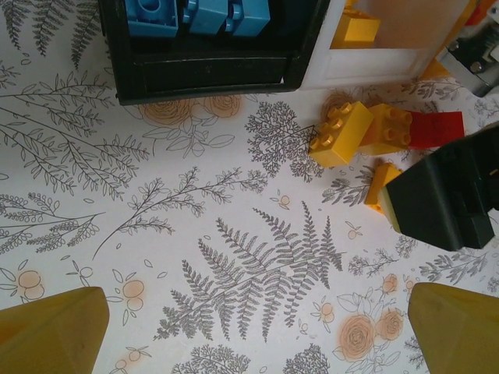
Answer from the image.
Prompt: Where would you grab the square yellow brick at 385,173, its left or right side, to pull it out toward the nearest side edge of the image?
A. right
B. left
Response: A

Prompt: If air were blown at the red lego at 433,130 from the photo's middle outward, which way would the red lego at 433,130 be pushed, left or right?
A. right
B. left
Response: A

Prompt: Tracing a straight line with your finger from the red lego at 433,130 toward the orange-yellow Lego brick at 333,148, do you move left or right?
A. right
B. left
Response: B

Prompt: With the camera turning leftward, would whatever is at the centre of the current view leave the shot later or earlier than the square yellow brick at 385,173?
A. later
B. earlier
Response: A

